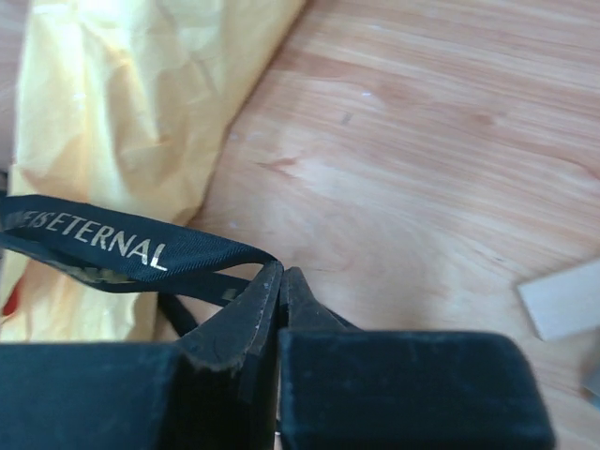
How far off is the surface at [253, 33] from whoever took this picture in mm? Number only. 212
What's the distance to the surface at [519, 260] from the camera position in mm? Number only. 189
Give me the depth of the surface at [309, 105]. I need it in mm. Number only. 234
